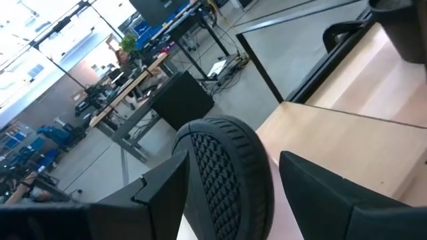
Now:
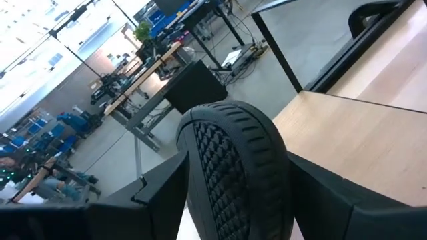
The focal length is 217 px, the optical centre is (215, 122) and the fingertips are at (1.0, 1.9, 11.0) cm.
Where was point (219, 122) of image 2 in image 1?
[214, 133]
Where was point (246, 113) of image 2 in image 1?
[235, 126]
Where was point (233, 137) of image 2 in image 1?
[225, 145]
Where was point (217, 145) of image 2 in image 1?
[212, 152]
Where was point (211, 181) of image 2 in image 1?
[209, 183]
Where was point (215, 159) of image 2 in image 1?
[210, 163]
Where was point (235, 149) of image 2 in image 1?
[227, 154]
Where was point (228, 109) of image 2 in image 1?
[221, 122]
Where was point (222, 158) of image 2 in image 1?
[216, 162]
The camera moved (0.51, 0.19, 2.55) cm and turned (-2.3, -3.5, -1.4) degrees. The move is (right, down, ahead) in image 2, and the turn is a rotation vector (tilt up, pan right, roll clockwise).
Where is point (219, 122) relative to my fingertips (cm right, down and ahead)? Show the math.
In image 1: (214, 133)
Lens distortion: small
With the camera's turn undone = (214, 133) rotated by (2.3, 3.5, 1.4) degrees = (227, 124)
Shift in x = 227 - 219 = 8 px, too small to triangulate
Depth ≈ 9.8 cm
Right of the camera = (x - centre x) · depth / focal length = (219 - 215) · 9.8 / 217 = 0.2 cm
Down from the camera = (y - centre y) · depth / focal length = (122 - 122) · 9.8 / 217 = 0.0 cm
From the fingertips = (right, down, depth) - fingertips = (0.2, 0.0, 9.8) - (1.0, 1.9, 11.0) = (-0.8, -1.9, -1.2) cm
Would the fingertips close on that exact spot? no
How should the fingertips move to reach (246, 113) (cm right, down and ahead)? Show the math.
In image 1: (235, 126)
Lens distortion: small
With the camera's turn undone = (235, 126) rotated by (2.3, 3.5, 1.4) degrees = (248, 118)
Shift in y = 118 - 113 = 5 px, too small to triangulate
Depth ≈ 9.7 cm
Right of the camera = (x - centre x) · depth / focal length = (246 - 215) · 9.7 / 217 = 1.4 cm
Down from the camera = (y - centre y) · depth / focal length = (113 - 122) · 9.7 / 217 = -0.4 cm
From the fingertips = (right, down, depth) - fingertips = (1.4, -0.4, 9.7) - (1.0, 1.9, 11.0) = (0.4, -2.3, -1.3) cm
Would the fingertips close on that exact spot? no
